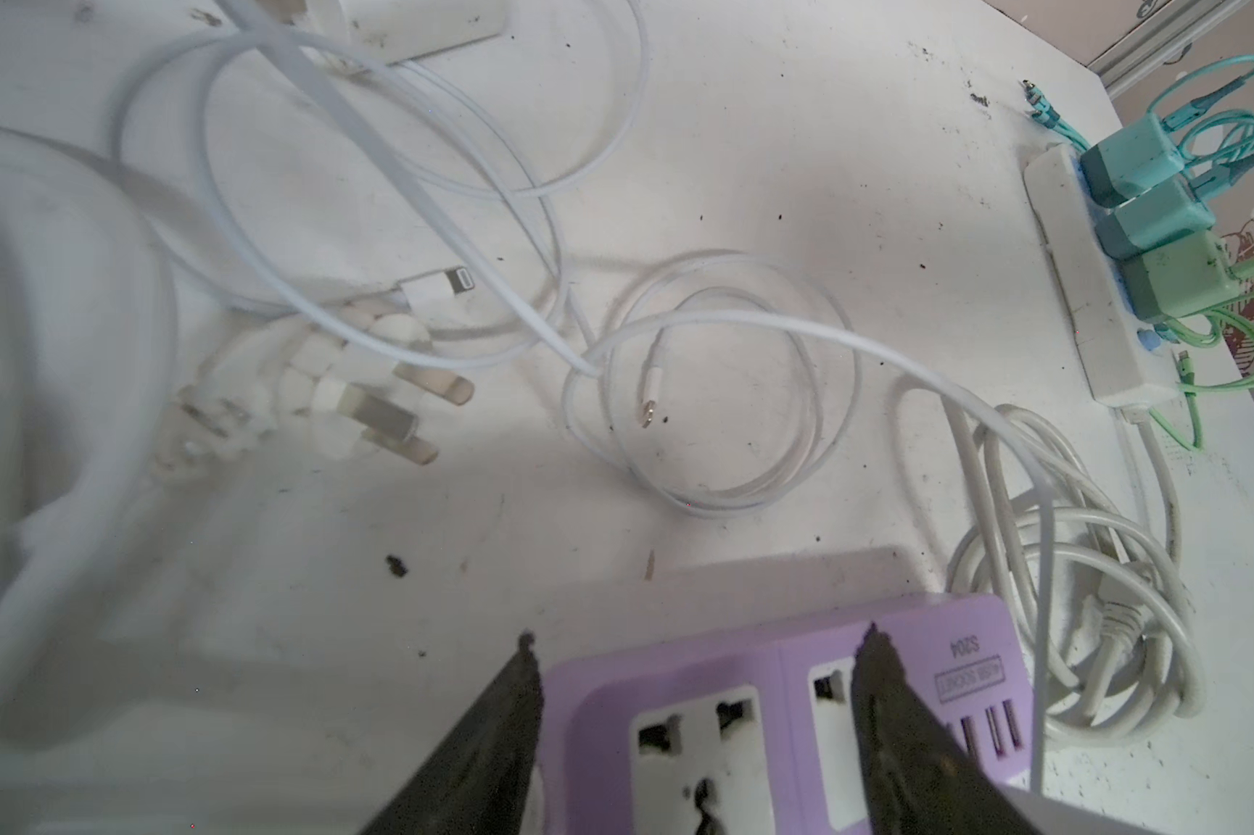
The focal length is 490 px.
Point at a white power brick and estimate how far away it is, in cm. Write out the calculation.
Position in the image: (1128, 371)
Edges: (1059, 146), (1142, 406)
Span in the image = sqrt((1142 - 1059)**2 + (406 - 146)**2) = 273 px
Real span ~ 18.3 cm
Distance = focal length * real span / span in the image = 490 * 18.3 / 273 = 32.8 cm
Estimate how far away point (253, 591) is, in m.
0.105
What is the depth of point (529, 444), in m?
0.142
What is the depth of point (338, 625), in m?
0.110
